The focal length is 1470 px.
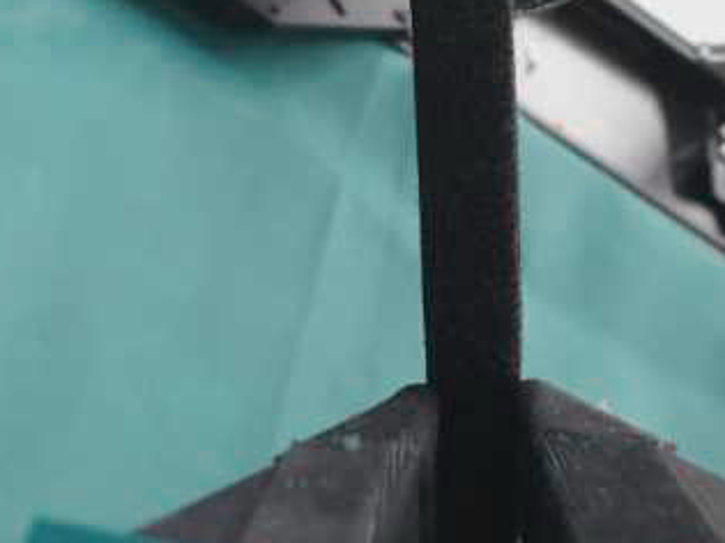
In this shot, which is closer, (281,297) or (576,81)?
(281,297)

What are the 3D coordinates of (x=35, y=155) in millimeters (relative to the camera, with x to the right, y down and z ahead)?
(-116, -41, 529)

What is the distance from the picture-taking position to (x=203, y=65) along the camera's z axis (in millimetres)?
622

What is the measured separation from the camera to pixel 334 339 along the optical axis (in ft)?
1.846

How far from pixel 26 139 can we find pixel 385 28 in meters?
0.220

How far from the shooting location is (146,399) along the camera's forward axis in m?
0.486

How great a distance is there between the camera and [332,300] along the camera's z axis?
577mm

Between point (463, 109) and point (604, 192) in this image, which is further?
point (604, 192)

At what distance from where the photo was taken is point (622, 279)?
0.730 metres

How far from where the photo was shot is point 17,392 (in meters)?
0.457

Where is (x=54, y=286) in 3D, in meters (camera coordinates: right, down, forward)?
(-0.103, 0.005, 0.494)

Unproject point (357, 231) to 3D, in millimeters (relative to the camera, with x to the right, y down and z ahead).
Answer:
(-2, -17, 615)

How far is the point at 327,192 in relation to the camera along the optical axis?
0.620 meters

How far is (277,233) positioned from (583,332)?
17.3cm

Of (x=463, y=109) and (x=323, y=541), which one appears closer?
(x=323, y=541)

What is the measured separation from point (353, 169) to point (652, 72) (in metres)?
0.445

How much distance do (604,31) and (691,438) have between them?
0.401m

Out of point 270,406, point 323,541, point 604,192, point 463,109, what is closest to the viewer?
point 323,541

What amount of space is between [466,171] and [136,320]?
365 millimetres

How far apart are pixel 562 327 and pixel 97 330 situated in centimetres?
25.6

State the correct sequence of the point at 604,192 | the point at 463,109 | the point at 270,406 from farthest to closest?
the point at 604,192, the point at 270,406, the point at 463,109

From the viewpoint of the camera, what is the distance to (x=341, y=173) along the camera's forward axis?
2.081ft

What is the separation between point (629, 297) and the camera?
724mm
